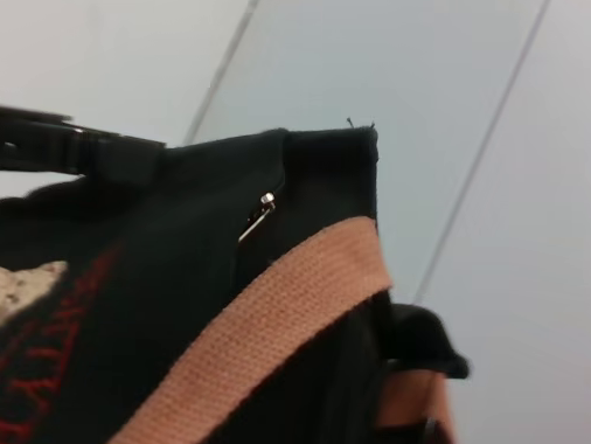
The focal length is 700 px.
Operator: Of the spot at (313, 87) and the spot at (583, 96), which one is farther from the camera?
a. the spot at (583, 96)
b. the spot at (313, 87)
Robot: b
Operator: Please compare the spot at (456, 88) and the spot at (82, 82) and say which is nearer to the camera.
a. the spot at (456, 88)
b. the spot at (82, 82)
Robot: a
Operator: Need depth of the spot at (510, 361) from the camera.
a. 573 mm
b. 1058 mm
c. 310 mm
Robot: a
Operator: camera to the spot at (58, 41) distance pls
a. 760 mm
b. 1253 mm
Robot: a
Operator: Need depth of the spot at (181, 80) from the camera.
a. 537 mm
b. 854 mm
Robot: b
